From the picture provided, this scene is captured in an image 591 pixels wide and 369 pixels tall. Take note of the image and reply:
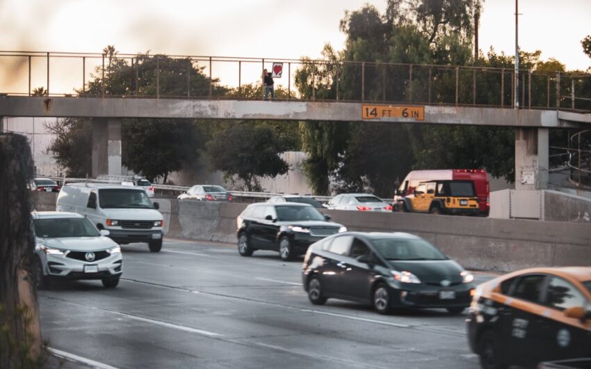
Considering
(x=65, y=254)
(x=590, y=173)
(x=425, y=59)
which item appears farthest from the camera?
(x=425, y=59)

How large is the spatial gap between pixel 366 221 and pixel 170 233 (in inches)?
504

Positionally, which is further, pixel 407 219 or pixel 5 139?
pixel 407 219

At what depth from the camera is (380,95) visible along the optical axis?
6372cm

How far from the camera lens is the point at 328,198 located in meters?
64.5

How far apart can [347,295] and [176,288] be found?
17.1ft

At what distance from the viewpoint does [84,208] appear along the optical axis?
35500 mm

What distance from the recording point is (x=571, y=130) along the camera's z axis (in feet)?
208

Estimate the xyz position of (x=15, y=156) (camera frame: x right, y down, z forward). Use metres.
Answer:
(-2.64, -0.26, 9.82)

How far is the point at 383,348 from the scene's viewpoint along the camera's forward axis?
1445 cm

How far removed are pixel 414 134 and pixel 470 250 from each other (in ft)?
134

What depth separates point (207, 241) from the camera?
41.8 m

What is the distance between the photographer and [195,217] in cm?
4288

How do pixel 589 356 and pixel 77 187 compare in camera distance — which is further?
pixel 77 187

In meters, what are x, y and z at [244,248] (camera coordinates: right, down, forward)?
(-1.66, 2.06, 33.66)

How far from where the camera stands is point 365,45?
229 ft

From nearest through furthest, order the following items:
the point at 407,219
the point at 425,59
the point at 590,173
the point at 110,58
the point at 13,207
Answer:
the point at 13,207
the point at 407,219
the point at 110,58
the point at 590,173
the point at 425,59

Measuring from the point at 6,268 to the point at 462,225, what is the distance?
21377 mm

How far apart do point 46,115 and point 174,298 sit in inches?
1012

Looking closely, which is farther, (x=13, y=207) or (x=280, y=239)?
(x=280, y=239)

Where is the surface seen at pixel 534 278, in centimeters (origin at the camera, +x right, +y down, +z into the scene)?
(269, 106, 1173)

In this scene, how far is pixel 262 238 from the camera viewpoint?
108ft

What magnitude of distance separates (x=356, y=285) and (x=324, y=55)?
5459 centimetres
